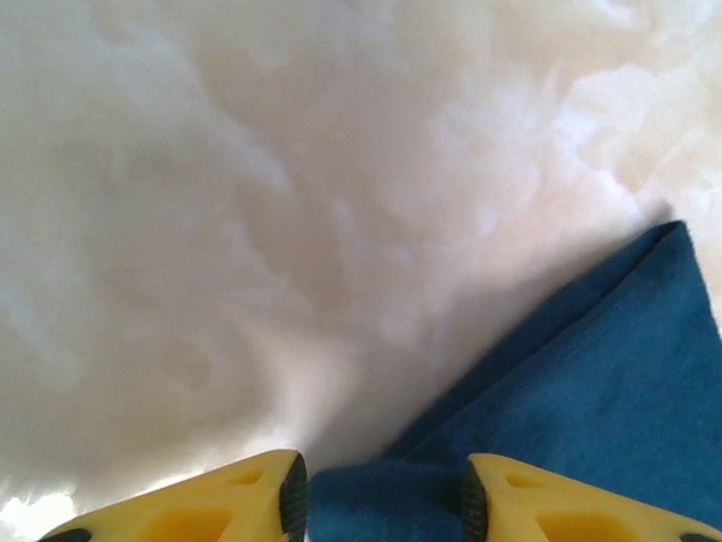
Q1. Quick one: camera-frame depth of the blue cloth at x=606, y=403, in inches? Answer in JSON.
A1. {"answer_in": 4.9}

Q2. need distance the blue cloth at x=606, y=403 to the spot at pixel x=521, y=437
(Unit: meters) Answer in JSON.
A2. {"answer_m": 0.025}

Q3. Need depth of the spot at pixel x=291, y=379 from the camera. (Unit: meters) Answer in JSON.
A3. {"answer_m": 0.104}

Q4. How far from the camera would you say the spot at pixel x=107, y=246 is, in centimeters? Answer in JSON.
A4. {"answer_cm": 8.8}

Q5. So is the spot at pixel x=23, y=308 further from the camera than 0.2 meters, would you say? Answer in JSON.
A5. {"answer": false}

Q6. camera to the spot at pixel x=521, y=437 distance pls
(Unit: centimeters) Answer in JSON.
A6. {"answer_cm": 11.6}

